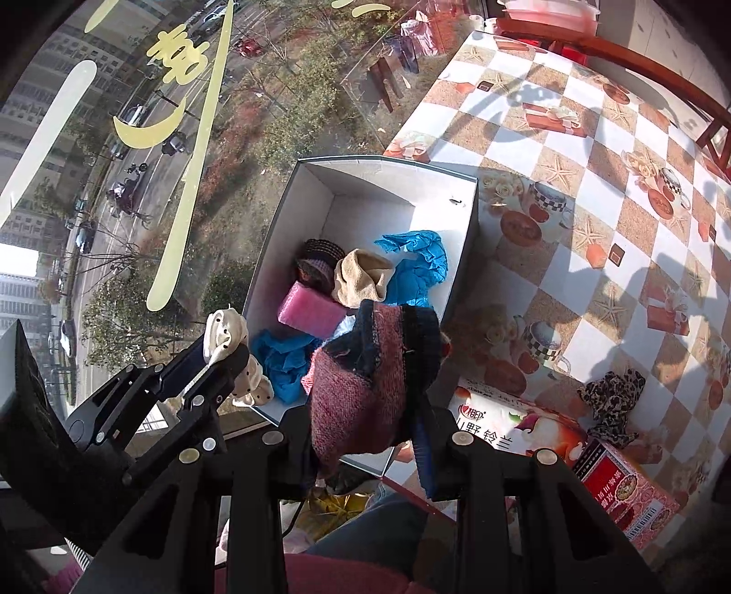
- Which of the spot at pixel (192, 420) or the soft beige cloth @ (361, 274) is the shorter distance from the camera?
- The spot at pixel (192, 420).
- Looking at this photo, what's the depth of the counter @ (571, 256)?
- Approximately 26.4 cm.
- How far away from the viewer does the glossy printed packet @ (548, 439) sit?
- Approximately 20.5 cm.
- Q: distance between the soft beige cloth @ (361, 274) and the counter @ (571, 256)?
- Approximately 24.8 cm.
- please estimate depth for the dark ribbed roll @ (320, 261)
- Approximately 32.0 cm.
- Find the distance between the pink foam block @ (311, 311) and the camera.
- Approximately 30.6 cm.
